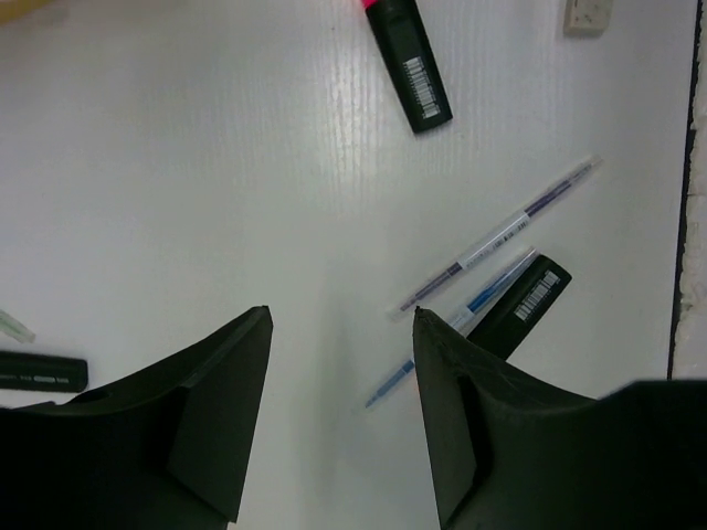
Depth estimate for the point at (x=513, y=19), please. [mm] 240 mm
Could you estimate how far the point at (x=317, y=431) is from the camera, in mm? 291 mm
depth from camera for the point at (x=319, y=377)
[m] 0.285 m
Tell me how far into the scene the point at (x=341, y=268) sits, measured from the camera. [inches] 10.7 in
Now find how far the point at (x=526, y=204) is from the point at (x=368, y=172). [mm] 96 mm
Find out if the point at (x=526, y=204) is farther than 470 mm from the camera No
